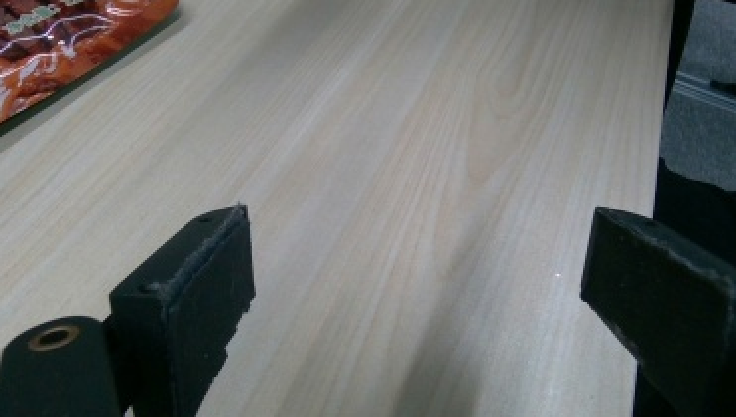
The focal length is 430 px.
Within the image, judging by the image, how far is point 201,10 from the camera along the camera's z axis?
0.681ft

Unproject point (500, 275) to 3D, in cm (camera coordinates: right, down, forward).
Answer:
(4.6, 2.3, 14.8)

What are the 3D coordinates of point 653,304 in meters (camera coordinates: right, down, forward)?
(0.051, 0.017, 0.075)

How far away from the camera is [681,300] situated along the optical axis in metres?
0.069

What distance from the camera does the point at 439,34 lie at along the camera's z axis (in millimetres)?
211

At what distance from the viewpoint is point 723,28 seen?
1.308m

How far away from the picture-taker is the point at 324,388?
12.6 centimetres

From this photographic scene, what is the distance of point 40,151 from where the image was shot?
161 millimetres

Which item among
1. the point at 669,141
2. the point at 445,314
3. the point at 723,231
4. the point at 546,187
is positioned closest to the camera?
the point at 445,314

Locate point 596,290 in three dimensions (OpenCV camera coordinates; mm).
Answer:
(49, 18, 91)

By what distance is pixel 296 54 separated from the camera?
0.197 m

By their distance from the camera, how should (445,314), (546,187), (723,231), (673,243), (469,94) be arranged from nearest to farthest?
(673,243) < (445,314) < (546,187) < (469,94) < (723,231)

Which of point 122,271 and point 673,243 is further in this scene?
point 122,271

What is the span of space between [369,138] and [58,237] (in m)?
0.114

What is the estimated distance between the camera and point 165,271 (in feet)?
0.226

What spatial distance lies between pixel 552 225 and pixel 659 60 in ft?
0.414

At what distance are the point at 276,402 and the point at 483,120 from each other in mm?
134

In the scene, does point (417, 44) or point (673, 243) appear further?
point (417, 44)

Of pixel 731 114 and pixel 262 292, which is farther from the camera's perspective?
pixel 731 114

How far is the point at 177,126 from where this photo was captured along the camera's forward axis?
0.563 ft

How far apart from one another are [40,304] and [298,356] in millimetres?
80

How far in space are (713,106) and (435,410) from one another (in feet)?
4.576

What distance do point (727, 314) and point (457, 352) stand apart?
83 millimetres
